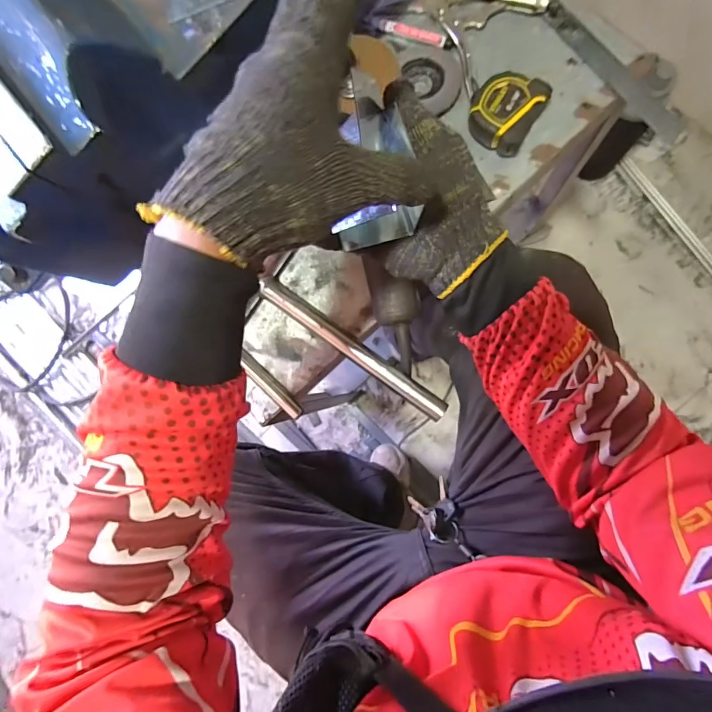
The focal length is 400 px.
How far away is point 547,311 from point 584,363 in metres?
0.05

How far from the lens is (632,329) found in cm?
90.8

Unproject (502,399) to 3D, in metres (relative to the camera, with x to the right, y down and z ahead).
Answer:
(0.119, 0.035, 0.327)

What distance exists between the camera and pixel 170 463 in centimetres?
20.2

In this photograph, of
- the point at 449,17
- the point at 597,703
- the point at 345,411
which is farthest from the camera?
the point at 345,411

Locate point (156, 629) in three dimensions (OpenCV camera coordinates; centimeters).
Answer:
(-10.2, 14.0, 20.6)

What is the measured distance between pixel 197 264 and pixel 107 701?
0.20 metres

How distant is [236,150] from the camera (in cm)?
18.3

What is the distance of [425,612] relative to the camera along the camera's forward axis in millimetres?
357

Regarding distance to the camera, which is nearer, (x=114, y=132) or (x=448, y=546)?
(x=114, y=132)

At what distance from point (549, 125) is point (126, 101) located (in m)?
0.42

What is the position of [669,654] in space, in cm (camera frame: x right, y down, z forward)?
(15.3, 14.5, 19.7)

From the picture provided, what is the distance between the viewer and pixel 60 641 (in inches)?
7.55

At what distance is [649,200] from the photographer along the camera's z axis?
93.1 centimetres

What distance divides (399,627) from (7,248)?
49.2 cm

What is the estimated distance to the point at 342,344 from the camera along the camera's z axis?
470 mm

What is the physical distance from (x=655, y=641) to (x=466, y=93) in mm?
524

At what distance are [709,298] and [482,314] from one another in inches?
35.56

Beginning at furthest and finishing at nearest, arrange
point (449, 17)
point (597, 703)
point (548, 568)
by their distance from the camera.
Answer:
1. point (449, 17)
2. point (548, 568)
3. point (597, 703)

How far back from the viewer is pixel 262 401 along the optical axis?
505mm

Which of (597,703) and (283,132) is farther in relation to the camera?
(283,132)

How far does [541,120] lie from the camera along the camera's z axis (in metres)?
0.45

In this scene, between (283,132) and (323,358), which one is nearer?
(283,132)
